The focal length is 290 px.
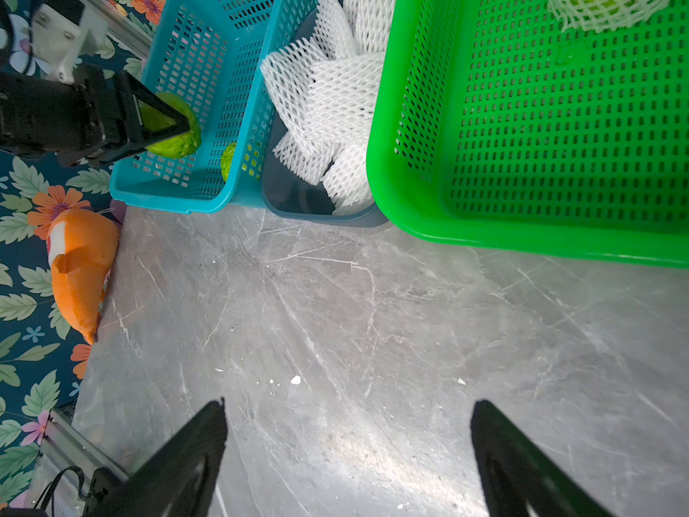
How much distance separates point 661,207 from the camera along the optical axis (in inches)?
8.39

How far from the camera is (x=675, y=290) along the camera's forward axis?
8.10 inches

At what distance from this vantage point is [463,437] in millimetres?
249

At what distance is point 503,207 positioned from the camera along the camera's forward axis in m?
0.261

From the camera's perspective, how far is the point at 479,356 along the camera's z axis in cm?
25.4

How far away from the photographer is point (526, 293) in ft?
0.805

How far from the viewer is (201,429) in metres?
0.091

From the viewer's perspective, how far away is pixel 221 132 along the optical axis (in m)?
0.479

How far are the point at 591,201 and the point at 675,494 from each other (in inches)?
7.46

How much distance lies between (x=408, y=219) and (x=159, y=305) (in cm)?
46.6

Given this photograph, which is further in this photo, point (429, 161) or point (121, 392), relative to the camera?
point (121, 392)

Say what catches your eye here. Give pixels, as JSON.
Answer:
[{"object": "blue basket", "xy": [163, 197]}]

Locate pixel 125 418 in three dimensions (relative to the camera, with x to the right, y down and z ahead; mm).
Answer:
(-357, 244, 471)

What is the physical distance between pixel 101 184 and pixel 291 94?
0.573 meters

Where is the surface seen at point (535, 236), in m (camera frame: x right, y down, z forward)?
(0.108, -0.012, 0.165)

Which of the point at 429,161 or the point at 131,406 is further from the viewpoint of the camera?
the point at 131,406

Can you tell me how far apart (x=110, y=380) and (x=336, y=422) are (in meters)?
0.463

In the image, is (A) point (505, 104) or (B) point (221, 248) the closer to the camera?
(A) point (505, 104)
